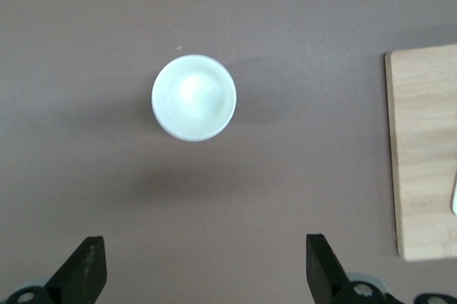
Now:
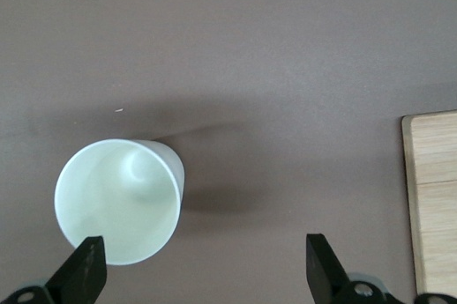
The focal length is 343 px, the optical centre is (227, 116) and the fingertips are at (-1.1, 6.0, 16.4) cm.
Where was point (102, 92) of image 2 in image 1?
[166, 34]
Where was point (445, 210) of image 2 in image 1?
[414, 119]
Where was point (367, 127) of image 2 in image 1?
[360, 60]
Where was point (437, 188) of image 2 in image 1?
[408, 102]
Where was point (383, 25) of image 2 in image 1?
out of view
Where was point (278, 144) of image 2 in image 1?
[295, 73]
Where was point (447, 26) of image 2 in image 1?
out of view
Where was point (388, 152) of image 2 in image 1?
[375, 79]
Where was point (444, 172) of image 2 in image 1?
[413, 90]
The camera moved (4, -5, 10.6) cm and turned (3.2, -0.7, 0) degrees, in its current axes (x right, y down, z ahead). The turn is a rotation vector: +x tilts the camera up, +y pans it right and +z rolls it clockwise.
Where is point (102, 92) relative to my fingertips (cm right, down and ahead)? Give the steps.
In image 1: (166, 34)
Lens distortion: small
With the camera's turn undone = (166, 34) rotated by (-3.2, 0.7, 0) degrees = (171, 54)
Disparity in x = 171 - 102 = 69 px
Pixels from centre = 171 - 227 = -56 px
Depth = (focal length · move right - pixels from centre · move ahead) / disparity = (343 · 4 - (-56) · 10.6) / 69 = (1372 - (-593.6)) / 69 = 1965.6 / 69 = 28.5 cm
Right of the camera = (x - centre x) · depth / focal length = (102 - 227) · 28.5 / 343 = -10.4 cm
Down from the camera = (y - centre y) · depth / focal length = (92 - 116) · 28.5 / 343 = -2.0 cm
From the fingertips = (right, down, depth) - fingertips = (-10.4, -2.0, 28.5) - (-1.1, 6.0, 16.4) = (-9.3, -8.0, 12.1) cm
Between the fingers? no
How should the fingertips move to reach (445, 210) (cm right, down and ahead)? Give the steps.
In image 1: (414, 119)
Lens distortion: small
With the camera's turn undone = (414, 119) rotated by (-3.2, 0.7, 0) degrees = (420, 138)
Disparity in y = 138 - 210 = -72 px
Pixels from centre = 138 - 116 = 22 px
Depth = (focal length · move down - pixels from centre · move ahead) / disparity = (343 · (-5) - 22 · 10.6) / (-72) = (-1715 - 233.2) / (-72) = -1948.2 / (-72) = 27.1 cm
Right of the camera ≈ 17.4 cm
Down from the camera ≈ 7.5 cm
From the fingertips = (right, down, depth) - fingertips = (17.4, 7.5, 27.1) - (-1.1, 6.0, 16.4) = (18.5, 1.5, 10.7) cm
Between the fingers? no
